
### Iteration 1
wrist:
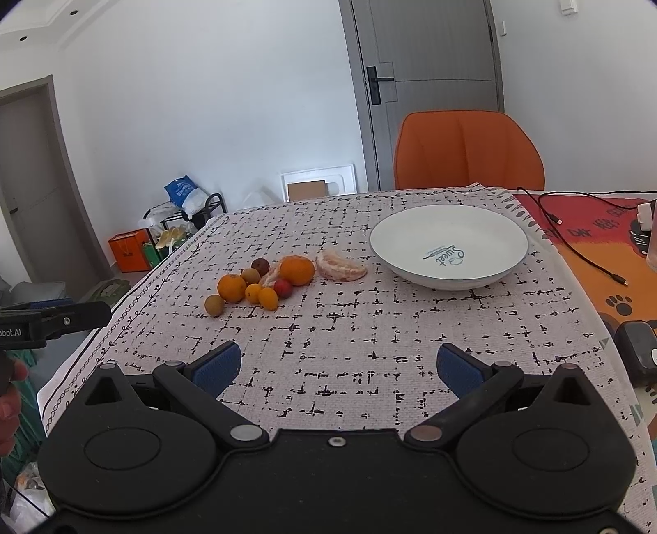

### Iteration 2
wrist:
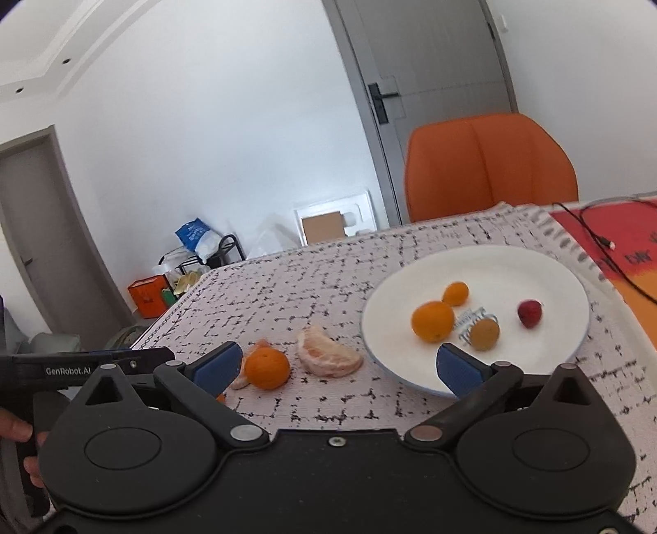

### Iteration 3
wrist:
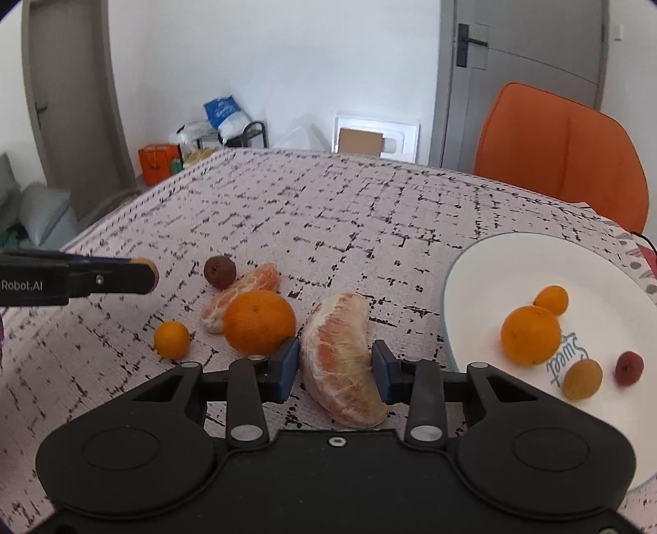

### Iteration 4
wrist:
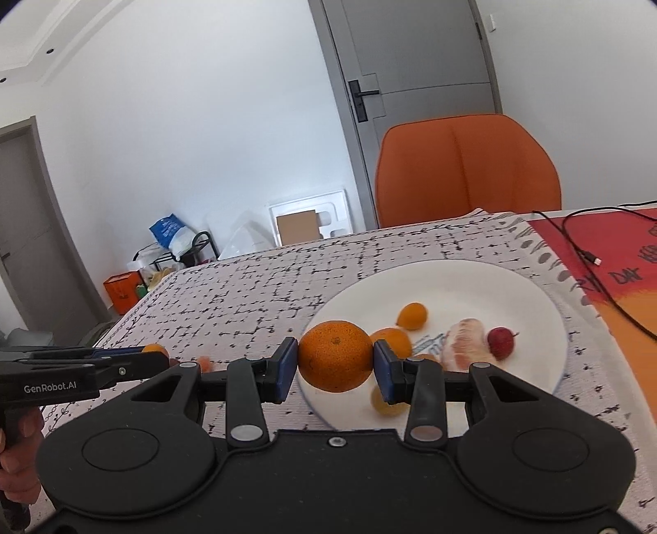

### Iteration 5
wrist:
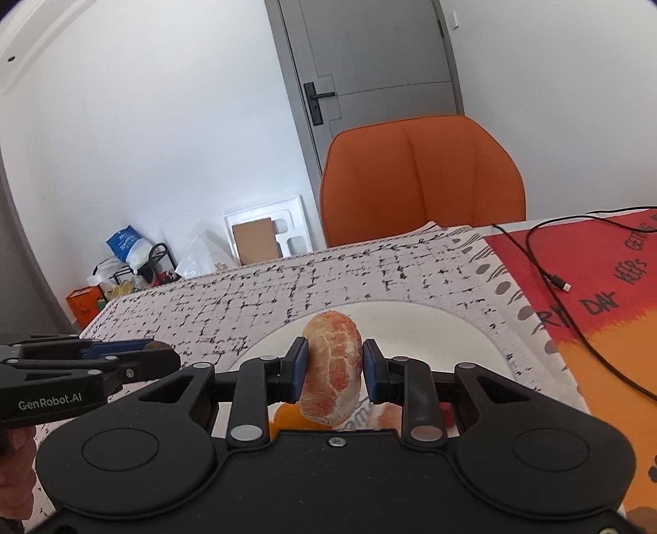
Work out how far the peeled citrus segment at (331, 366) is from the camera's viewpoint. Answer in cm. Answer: Approx. 12.0 cm
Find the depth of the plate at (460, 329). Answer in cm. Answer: Approx. 20.9 cm
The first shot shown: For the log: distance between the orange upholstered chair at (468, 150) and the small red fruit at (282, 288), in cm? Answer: Approx. 77.2 cm
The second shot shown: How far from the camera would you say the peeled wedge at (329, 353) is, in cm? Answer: Approx. 27.6 cm
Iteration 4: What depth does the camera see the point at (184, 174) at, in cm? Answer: Approx. 175.2 cm
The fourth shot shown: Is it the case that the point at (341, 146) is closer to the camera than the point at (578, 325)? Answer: Nope
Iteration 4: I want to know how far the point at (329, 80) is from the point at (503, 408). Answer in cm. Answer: Approx. 170.1 cm
